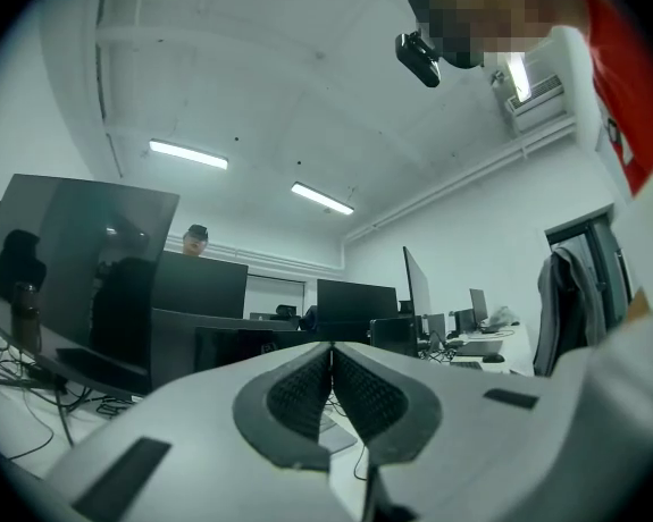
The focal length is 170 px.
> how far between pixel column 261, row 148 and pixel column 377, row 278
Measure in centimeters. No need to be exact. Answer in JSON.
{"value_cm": 318}
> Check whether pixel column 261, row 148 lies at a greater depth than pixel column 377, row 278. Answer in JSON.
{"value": false}
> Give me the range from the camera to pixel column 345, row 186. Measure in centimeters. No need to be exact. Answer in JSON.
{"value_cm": 313}
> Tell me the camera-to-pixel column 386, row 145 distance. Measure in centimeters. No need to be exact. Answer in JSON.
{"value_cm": 224}
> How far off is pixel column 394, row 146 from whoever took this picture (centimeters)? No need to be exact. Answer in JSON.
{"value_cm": 225}
